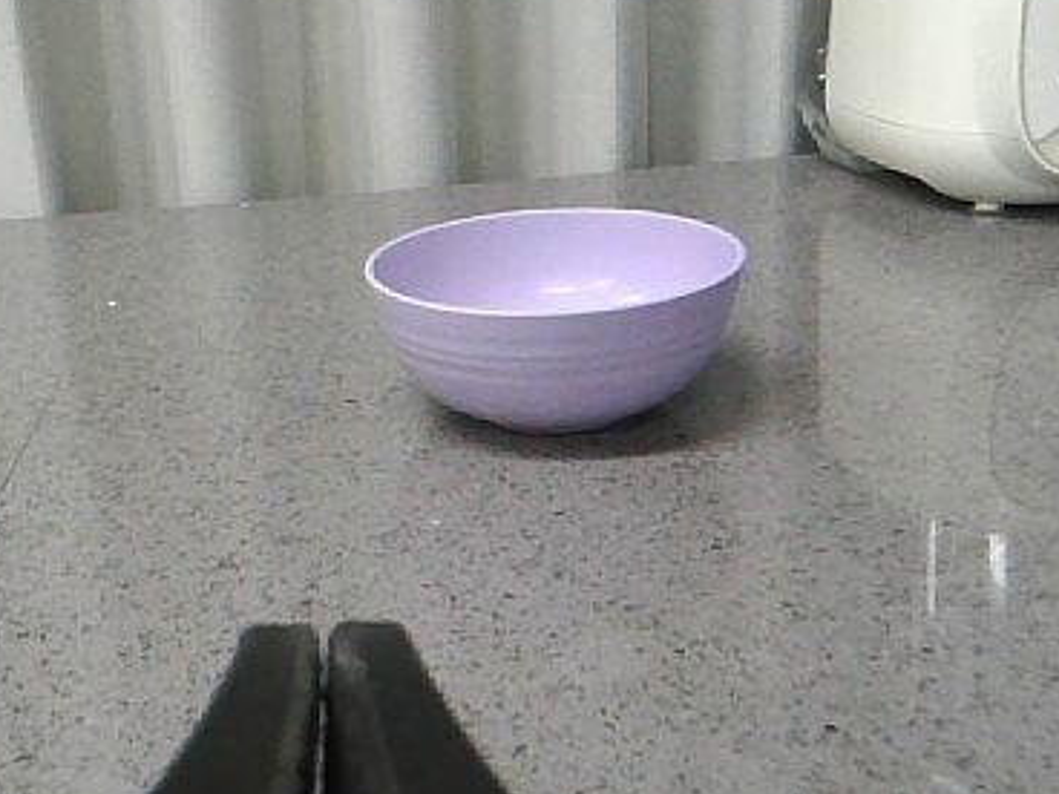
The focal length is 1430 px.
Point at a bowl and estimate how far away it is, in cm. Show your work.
Location: (568, 317)
Edge pixels: (384, 320), (726, 320)
Size in pixels = 726 - 384 = 342 px
Actual size ~ 11.5 cm
Depth = focal length * actual size / size in pixels = 1430 * 11.5 / 342 = 48.1 cm
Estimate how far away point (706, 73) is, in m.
0.929
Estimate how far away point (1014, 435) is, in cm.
47.9
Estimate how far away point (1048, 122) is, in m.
0.678
